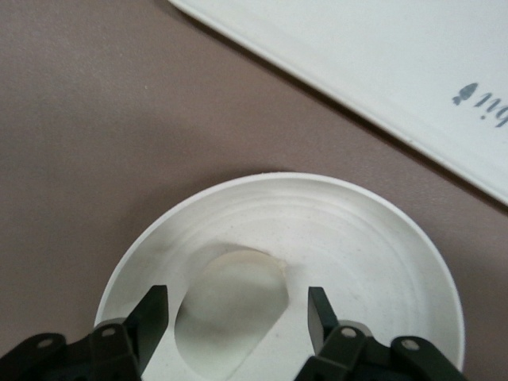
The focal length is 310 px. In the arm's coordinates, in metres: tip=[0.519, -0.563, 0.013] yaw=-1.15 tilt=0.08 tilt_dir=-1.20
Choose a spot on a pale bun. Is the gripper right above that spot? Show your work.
Pale bun: pixel (230, 302)
Spot straight below the gripper: (237, 310)
Offset right in the image ≈ -0.004 m
Offset up in the image ≈ 0.009 m
Image right, in the arm's axes = (cos(yaw), sin(yaw)) = (cos(-1.15), sin(-1.15)) = (0.408, -0.913)
Image up, in the arm's axes = (-sin(yaw), cos(yaw)) = (0.913, 0.408)
Move = offset right × image right + offset up × image up = -0.004 × (0.408, -0.913) + 0.009 × (0.913, 0.408) = (0.007, 0.007) m
New position = tip + move = (0.519, -0.563) + (0.007, 0.007) = (0.526, -0.556) m
Length of the move = √(0.007² + 0.007²) = 0.010 m
Lined up (within 0.02 m)? 0.010 < 0.02, so yes
